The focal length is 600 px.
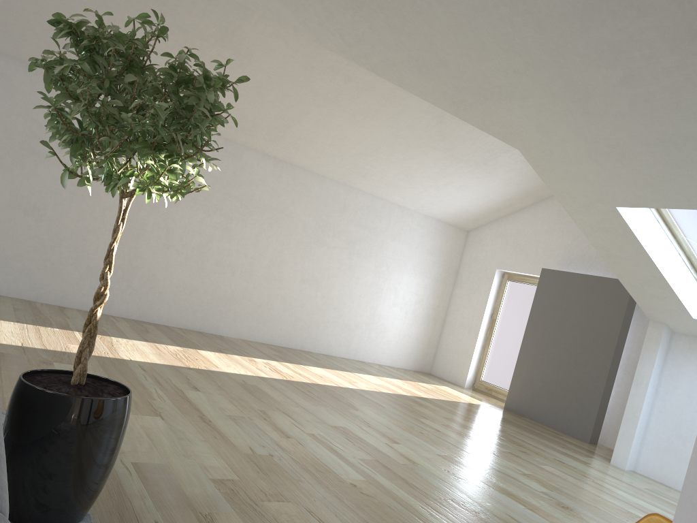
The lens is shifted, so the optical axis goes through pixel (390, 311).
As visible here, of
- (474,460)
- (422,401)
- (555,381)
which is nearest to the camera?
(474,460)

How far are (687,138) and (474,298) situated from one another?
269 inches

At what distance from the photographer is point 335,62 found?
273 inches

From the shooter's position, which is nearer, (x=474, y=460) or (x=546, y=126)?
(x=546, y=126)

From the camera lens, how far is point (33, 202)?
7.41 m

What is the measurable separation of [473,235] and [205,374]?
6559 mm

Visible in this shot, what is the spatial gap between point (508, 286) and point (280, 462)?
732 centimetres

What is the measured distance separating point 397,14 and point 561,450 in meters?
4.95

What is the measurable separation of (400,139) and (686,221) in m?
4.13

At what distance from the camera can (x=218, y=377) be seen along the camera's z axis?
5974mm

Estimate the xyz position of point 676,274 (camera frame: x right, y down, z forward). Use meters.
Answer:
(2.86, -0.37, 6.02)

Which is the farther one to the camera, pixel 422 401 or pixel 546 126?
pixel 422 401

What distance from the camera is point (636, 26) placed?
3536 mm

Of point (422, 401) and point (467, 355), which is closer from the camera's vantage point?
point (422, 401)

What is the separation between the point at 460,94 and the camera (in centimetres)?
515

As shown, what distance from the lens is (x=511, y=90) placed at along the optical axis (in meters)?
4.70

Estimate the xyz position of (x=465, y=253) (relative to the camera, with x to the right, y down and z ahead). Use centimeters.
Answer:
(141, -108, 1127)

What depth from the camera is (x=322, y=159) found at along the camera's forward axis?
899 cm

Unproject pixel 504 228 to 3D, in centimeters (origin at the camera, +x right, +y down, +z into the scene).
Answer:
(201, -146, 1059)

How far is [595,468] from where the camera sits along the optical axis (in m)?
6.49

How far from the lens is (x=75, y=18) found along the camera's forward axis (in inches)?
252

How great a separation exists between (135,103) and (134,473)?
1898 mm

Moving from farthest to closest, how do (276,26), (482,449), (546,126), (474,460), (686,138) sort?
(276,26) → (482,449) → (474,460) → (546,126) → (686,138)
